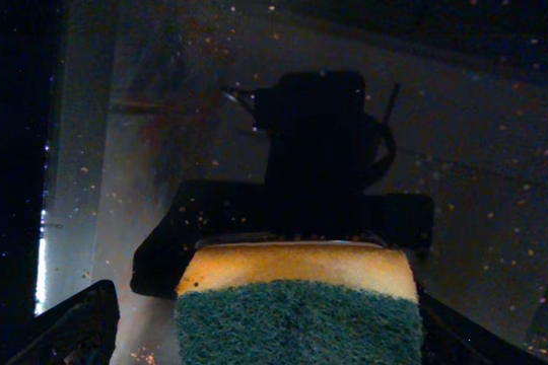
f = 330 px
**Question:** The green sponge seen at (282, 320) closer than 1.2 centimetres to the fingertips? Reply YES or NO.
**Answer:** NO

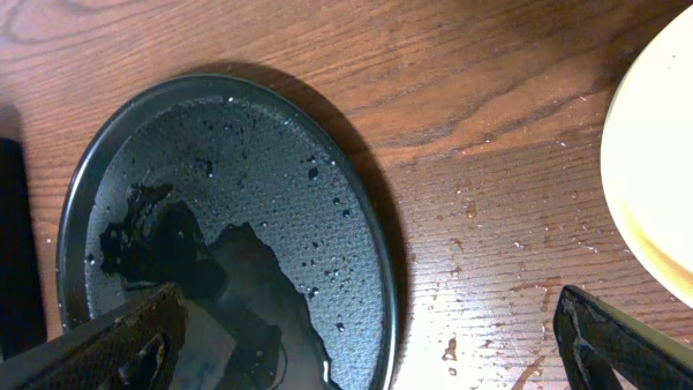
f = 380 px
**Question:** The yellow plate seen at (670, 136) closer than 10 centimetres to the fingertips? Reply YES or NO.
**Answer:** NO

